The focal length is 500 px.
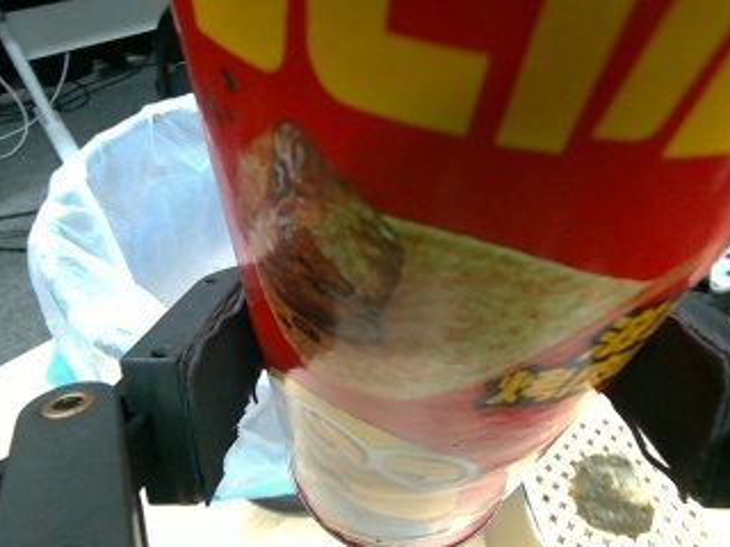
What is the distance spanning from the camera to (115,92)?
79.01 inches

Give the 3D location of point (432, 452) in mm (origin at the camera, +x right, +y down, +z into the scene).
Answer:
(10, 27, 75)

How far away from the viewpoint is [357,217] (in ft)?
0.151

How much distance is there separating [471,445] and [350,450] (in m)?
0.020

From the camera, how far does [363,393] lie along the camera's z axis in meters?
0.067

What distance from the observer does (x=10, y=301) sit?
1.337m

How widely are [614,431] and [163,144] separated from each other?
0.371 m

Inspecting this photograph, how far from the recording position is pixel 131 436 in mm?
67

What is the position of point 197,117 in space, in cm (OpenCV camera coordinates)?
(-11.1, -10.3, 33.1)

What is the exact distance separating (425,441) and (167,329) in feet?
0.141

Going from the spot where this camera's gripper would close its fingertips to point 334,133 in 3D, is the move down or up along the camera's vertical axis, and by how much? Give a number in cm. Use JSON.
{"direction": "up", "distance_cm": 1.9}

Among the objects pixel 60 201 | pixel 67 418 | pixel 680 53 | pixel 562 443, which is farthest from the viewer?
pixel 562 443

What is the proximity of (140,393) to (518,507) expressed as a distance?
313 millimetres

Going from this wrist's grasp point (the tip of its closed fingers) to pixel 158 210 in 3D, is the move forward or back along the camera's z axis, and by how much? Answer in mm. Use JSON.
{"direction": "forward", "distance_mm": 225}

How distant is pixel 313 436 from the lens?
0.085m

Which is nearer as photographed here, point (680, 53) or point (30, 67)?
point (680, 53)

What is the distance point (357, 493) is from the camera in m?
0.091

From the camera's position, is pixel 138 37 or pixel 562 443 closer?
pixel 562 443

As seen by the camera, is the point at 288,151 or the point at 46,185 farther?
the point at 46,185

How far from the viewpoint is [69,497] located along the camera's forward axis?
0.171ft

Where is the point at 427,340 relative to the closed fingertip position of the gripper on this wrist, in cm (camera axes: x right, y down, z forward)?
(-0.7, 0.0, -5.8)

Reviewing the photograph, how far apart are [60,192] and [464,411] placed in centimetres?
26.6

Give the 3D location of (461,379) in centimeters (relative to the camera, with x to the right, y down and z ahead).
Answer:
(1.2, 1.3, 6.0)

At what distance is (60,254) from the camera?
237 mm

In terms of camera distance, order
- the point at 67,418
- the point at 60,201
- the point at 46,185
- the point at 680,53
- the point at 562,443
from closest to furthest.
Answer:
the point at 680,53 < the point at 67,418 < the point at 60,201 < the point at 562,443 < the point at 46,185

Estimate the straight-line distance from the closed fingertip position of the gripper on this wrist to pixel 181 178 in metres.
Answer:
0.281

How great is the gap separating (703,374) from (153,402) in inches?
3.17
